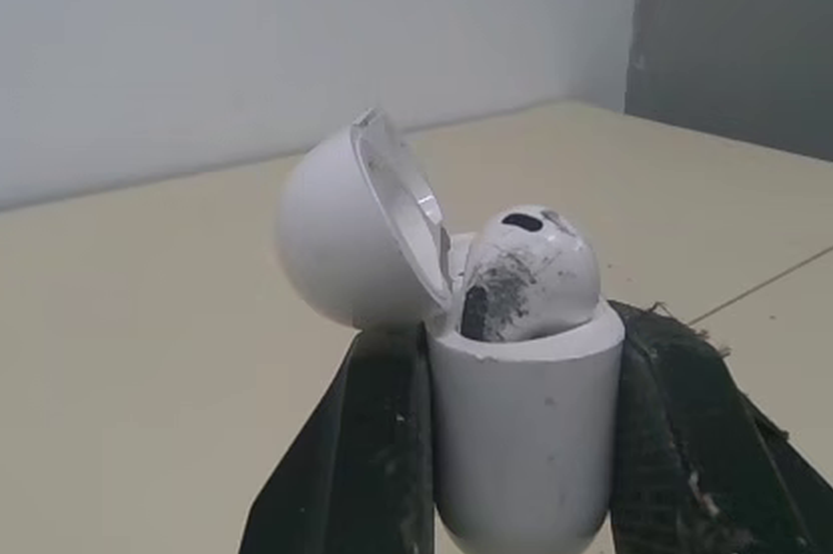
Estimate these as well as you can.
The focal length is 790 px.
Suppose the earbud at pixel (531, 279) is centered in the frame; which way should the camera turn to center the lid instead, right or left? left
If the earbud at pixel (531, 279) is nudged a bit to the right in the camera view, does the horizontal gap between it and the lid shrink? no
